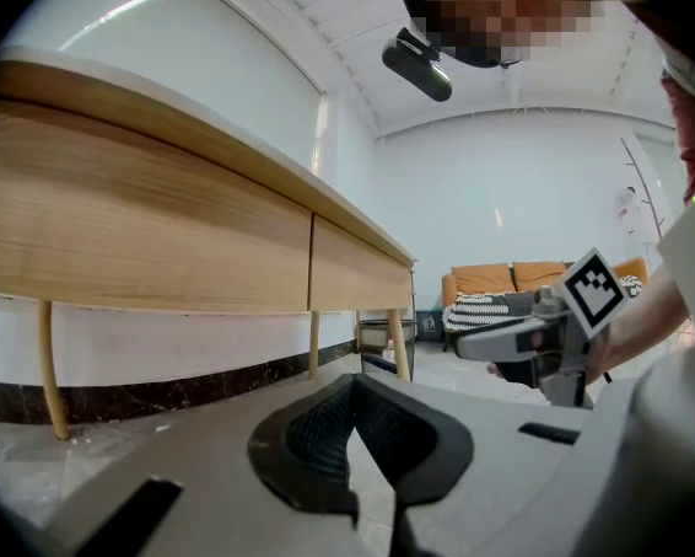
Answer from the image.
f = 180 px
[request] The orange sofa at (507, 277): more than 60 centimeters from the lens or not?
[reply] yes
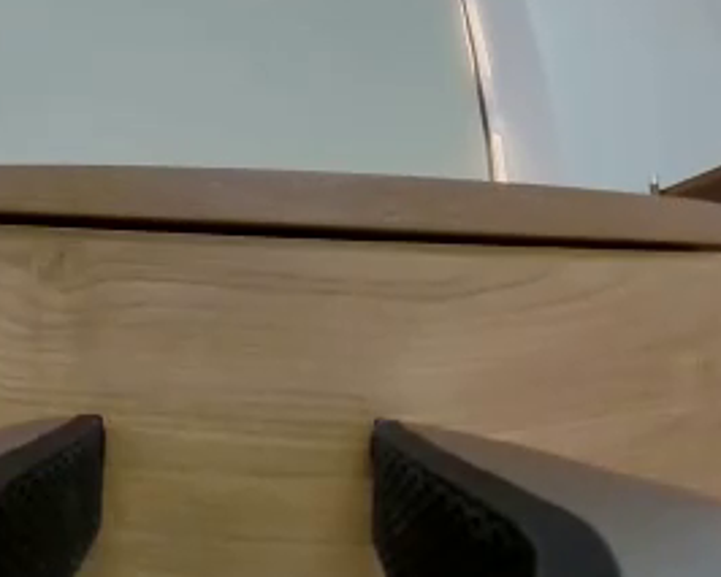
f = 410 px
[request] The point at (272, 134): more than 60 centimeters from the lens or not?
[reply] yes
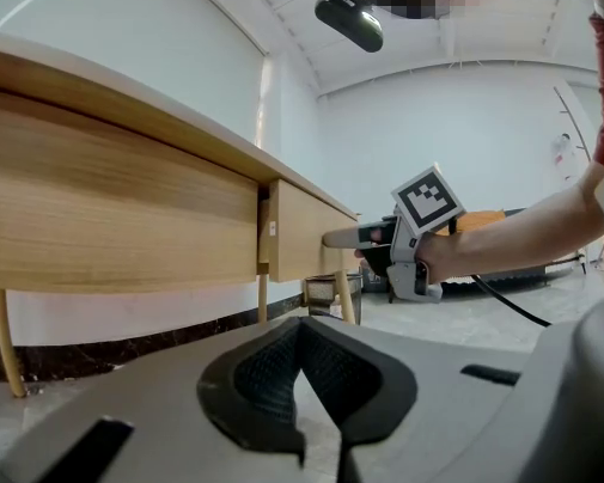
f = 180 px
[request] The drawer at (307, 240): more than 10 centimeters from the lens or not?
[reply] yes
